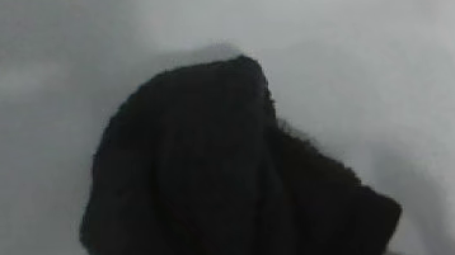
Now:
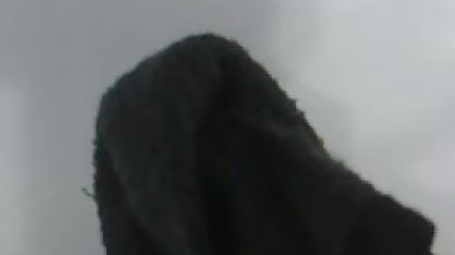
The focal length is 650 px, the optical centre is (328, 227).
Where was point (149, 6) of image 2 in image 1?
out of view
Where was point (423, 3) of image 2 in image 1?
out of view
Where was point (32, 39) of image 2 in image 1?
out of view
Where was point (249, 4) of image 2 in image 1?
out of view
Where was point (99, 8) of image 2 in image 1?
out of view
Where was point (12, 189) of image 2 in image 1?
out of view
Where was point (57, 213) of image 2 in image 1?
out of view
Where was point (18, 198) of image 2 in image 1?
out of view
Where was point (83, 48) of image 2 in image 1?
out of view
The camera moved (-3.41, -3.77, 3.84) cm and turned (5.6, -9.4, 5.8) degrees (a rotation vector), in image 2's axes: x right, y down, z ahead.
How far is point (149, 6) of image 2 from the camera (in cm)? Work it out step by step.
In image 1: out of view, so can't triangulate
Estimated depth ~ 13.0 cm
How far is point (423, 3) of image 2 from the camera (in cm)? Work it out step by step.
In image 1: out of view, so can't triangulate
Estimated depth ~ 12.1 cm
